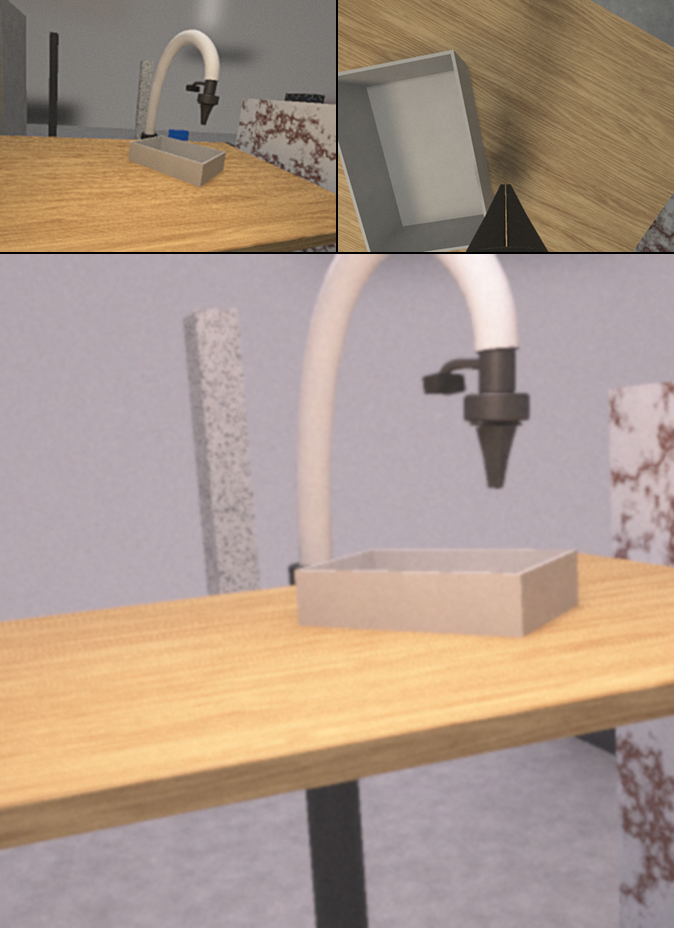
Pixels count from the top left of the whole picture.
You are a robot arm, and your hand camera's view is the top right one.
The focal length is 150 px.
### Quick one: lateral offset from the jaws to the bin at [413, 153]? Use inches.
left 6.5 in

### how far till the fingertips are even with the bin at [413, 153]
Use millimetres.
139 mm

